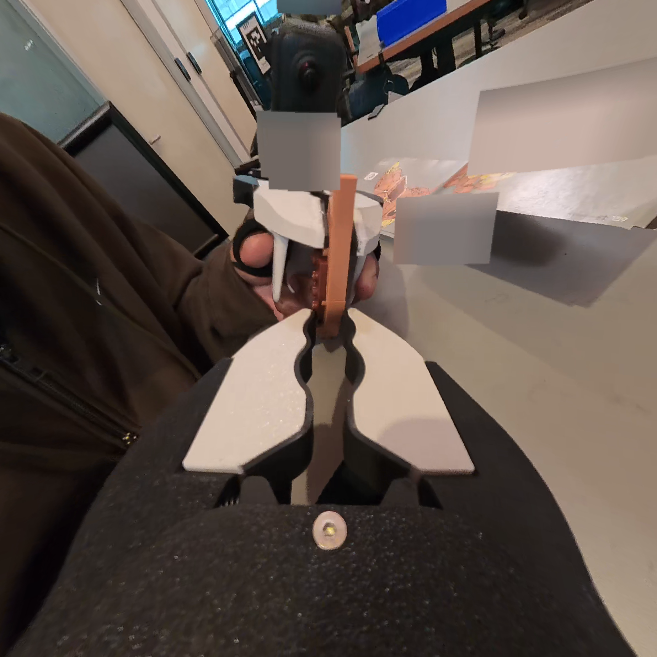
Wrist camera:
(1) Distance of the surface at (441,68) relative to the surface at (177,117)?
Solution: The estimated distance from the surface at (441,68) to the surface at (177,117) is 212 centimetres.
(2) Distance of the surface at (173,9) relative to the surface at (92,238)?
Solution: The estimated distance from the surface at (173,9) to the surface at (92,238) is 367 centimetres.
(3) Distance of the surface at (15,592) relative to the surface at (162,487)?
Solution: The estimated distance from the surface at (15,592) to the surface at (162,487) is 27 centimetres.
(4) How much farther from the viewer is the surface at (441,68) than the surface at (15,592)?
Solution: The depth gap between the surface at (15,592) and the farther surface at (441,68) is 117 centimetres.
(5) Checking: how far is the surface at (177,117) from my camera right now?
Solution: Along the camera's viewing axis, the surface at (177,117) is 239 centimetres out.
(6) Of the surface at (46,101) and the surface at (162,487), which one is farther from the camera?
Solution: Seen from the camera, of the surface at (162,487) and the surface at (46,101) the further one is the surface at (46,101).
